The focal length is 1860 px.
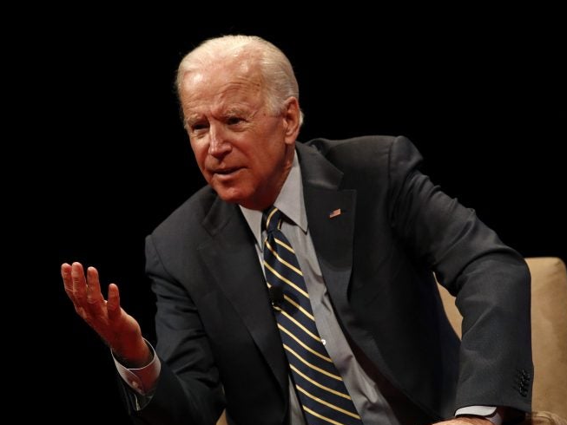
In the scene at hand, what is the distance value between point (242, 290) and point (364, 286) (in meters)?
0.32

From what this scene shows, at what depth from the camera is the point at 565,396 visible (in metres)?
5.19

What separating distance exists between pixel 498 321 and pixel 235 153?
0.85 metres

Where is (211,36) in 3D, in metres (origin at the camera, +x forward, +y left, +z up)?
(6.40, 0.25, 0.60)

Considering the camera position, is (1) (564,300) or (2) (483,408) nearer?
(2) (483,408)

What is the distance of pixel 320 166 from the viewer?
197 inches

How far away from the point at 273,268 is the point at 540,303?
907 mm

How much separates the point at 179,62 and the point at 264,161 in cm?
182

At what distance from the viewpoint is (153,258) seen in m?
5.07

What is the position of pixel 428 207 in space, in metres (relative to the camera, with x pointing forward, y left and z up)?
(4.72, -0.37, 0.01)

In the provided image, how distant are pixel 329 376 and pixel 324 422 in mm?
124

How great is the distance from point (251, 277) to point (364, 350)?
40cm

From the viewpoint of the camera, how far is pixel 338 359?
467cm

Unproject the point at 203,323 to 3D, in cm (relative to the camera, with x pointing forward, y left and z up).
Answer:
(489, 21, -29)

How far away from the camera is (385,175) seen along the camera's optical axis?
4.84 meters

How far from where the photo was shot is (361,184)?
192 inches

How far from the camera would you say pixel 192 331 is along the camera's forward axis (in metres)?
4.89

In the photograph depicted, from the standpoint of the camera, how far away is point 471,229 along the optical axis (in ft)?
15.1

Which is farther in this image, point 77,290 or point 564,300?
point 564,300

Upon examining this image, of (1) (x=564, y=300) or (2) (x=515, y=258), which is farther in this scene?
(1) (x=564, y=300)

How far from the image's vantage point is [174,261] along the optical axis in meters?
4.96
